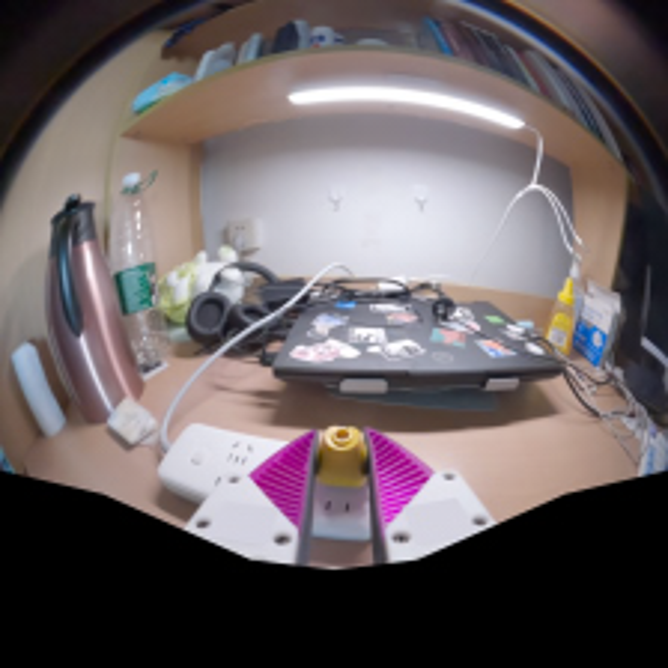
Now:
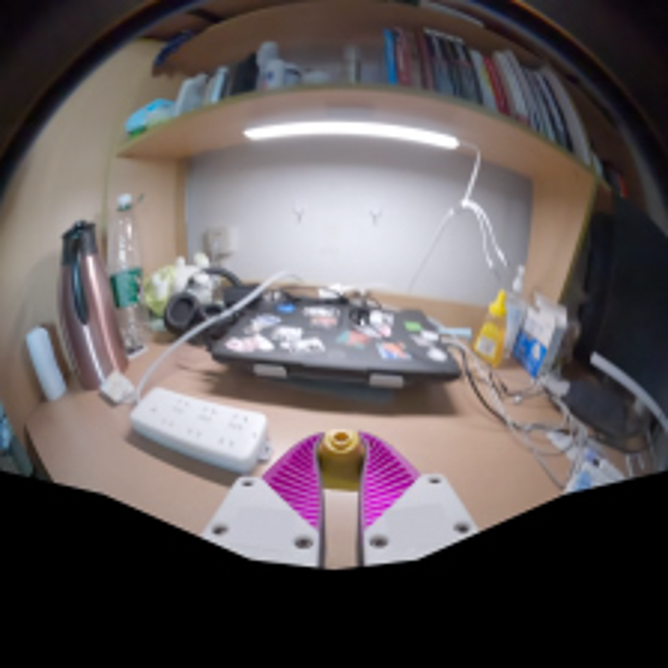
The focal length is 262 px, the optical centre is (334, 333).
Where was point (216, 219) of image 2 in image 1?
[237, 211]
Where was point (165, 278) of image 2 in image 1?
[184, 277]
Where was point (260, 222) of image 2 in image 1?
[291, 212]
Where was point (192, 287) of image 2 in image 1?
[220, 286]
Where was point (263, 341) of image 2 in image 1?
[343, 346]
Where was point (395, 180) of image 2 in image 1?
[437, 164]
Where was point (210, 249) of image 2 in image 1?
[233, 244]
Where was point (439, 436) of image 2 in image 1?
[552, 438]
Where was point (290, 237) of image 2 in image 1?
[327, 227]
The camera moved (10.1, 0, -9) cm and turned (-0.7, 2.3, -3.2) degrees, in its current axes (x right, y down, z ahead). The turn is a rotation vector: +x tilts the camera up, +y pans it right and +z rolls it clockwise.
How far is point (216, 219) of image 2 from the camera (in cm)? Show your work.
Match in image 1: (237, 211)
Lens distortion: too large to triangulate
Depth ≈ 71.7 cm
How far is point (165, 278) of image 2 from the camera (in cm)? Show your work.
Match in image 1: (184, 277)
Lens distortion: too large to triangulate
Depth ≈ 50.9 cm
